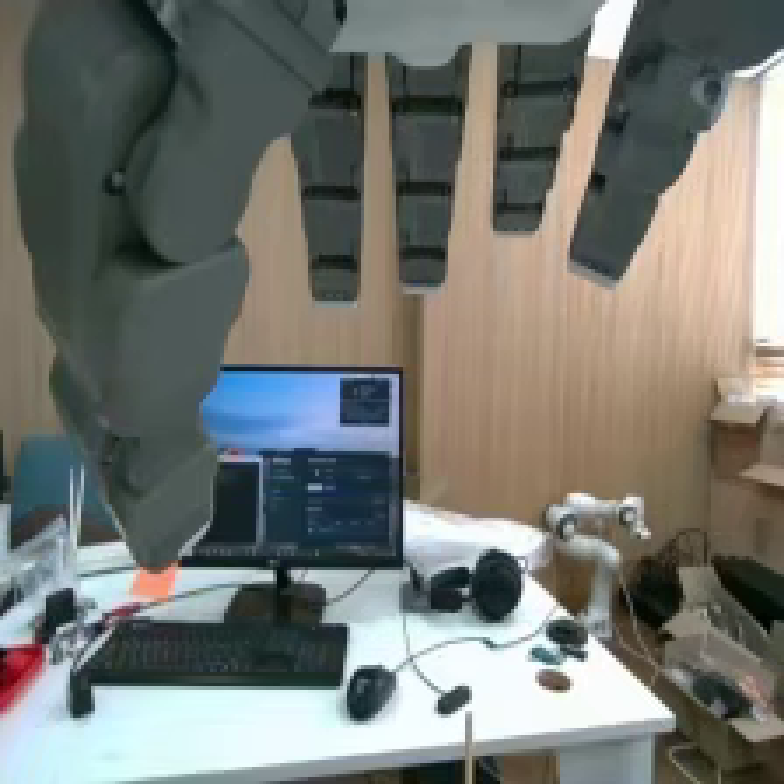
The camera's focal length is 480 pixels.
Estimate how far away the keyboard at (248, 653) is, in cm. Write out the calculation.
Actual size ~ 44.0 cm
Edge pixels: (96, 651), (345, 655)
Size in the image = sqrt((345 - 96)**2 + (655 - 651)**2) = 249 px
Distance from the camera = focal length * actual size / size in the image = 480 * 44.0 / 249 = 84.8 cm
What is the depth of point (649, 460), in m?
2.967
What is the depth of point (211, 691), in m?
0.780
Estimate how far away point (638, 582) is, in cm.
293.7
